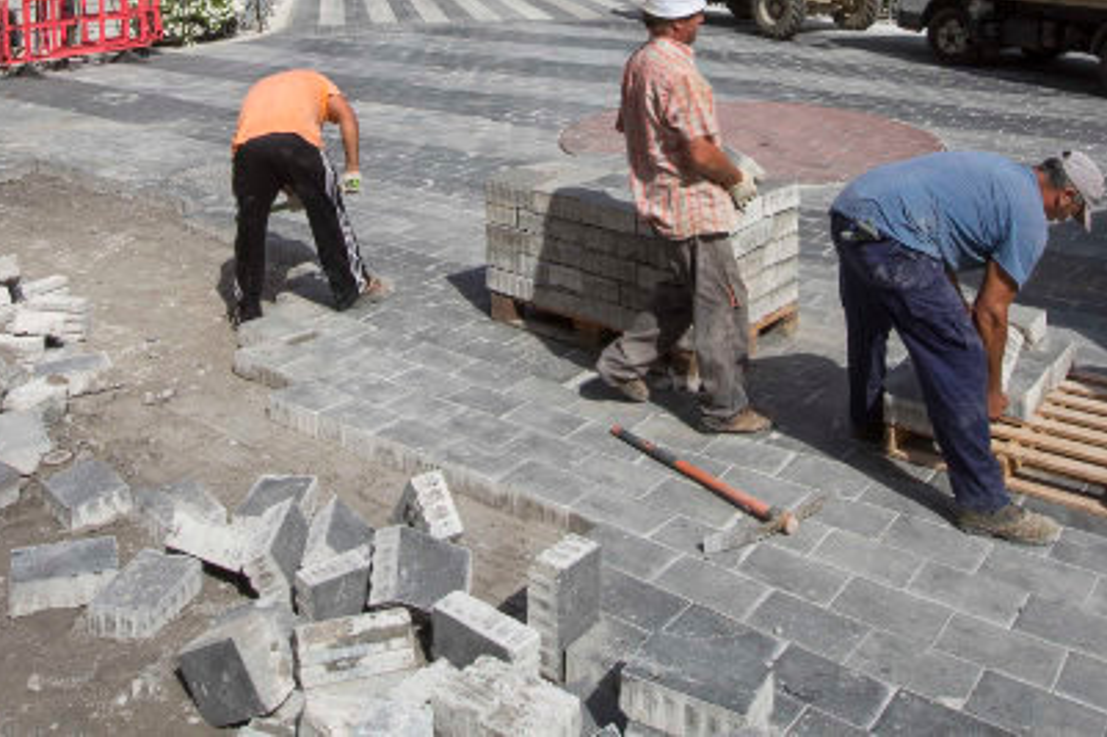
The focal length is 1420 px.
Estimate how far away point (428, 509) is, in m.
4.910
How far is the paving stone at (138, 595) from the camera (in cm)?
458.2
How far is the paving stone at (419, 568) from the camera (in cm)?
445.1
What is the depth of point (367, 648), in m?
4.152
